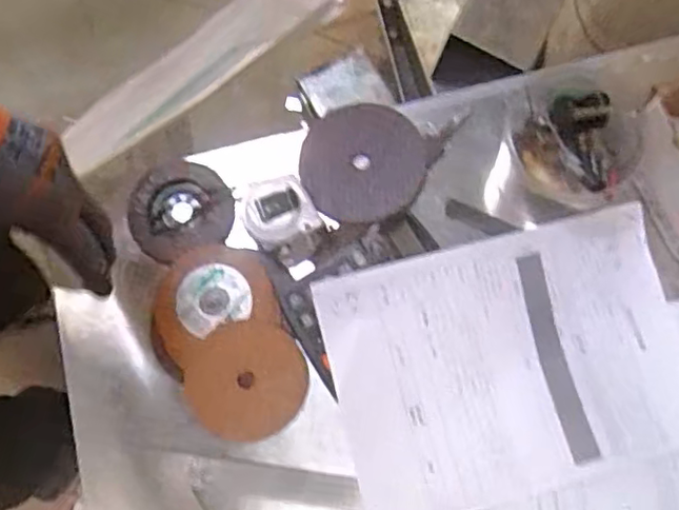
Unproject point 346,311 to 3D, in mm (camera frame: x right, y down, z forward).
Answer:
(6, 45, 528)

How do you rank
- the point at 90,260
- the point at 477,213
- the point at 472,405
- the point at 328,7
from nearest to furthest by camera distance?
the point at 90,260 → the point at 472,405 → the point at 477,213 → the point at 328,7

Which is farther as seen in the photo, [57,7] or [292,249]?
[57,7]

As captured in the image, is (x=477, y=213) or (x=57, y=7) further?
(x=57, y=7)

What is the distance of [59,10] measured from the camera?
4.771 feet

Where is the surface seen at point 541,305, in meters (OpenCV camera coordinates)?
(0.170, 0.042, 0.545)

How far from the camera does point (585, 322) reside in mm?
561

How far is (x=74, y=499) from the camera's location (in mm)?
889

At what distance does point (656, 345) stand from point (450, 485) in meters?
0.212

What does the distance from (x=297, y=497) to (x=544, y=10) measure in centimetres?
78.2

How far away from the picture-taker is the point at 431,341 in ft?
1.796

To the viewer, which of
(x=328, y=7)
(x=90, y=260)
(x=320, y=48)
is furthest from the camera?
(x=320, y=48)

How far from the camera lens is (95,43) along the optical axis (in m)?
1.427

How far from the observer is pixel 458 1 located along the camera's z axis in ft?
3.575

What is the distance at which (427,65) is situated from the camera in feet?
3.638

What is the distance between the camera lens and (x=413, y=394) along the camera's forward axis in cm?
55.0

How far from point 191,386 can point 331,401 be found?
126mm

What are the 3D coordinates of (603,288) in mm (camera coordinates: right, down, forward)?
(229, 29, 559)

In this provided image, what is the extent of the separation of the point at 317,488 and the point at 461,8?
823mm

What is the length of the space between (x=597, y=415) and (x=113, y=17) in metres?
1.292

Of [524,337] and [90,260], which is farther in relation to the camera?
[524,337]

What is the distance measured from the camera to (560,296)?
0.562 metres

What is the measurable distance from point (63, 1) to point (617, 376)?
138.7cm
